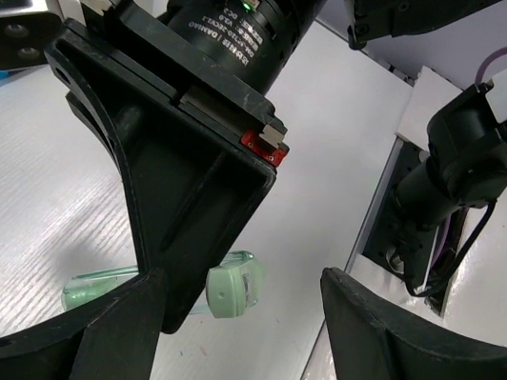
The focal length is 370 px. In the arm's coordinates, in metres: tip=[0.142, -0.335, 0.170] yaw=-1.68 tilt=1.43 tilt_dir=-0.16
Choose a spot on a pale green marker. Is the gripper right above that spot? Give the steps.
Pale green marker: pixel (233, 283)
Where the gripper would land: (242, 274)
Gap right in the image ≈ -0.005 m
Gap up in the image ≈ -0.007 m
Image right, in the arm's axes = (cos(yaw), sin(yaw)) = (cos(-1.68), sin(-1.68)) = (-0.109, -0.994)
Image up, in the arm's axes = (-sin(yaw), cos(yaw)) = (0.994, -0.109)
Move = gap right · image right + gap up · image up = -0.005 · (-0.109, -0.994) + (-0.007) · (0.994, -0.109) = (-0.006, 0.006) m
Target = tip + move = (0.142, -0.335) + (-0.006, 0.006) = (0.136, -0.329) m
Length of the move = √((-0.006)² + 0.006²) = 0.008 m
Lined up (within 0.02 m)? 0.008 < 0.02, so yes
